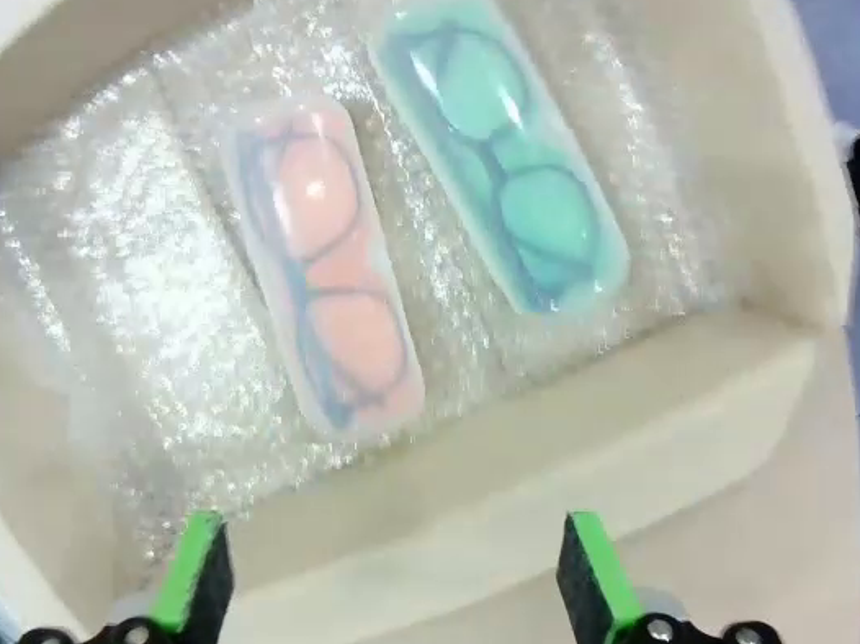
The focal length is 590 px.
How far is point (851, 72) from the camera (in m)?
1.018
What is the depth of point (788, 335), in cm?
21.8
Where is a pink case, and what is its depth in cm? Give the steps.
Location: (322, 267)
Endpoints: (262, 288), (388, 253)
Size in pixels = √((388 - 262)² + (288 - 253)²) = 131 px
True size ≈ 6.5 cm
Depth = focal length · true size / size in pixels = 590 · 6.5 / 131 = 29.3 cm
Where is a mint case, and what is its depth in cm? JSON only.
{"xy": [502, 152], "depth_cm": 24.3}
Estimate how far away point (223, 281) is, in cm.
28.2
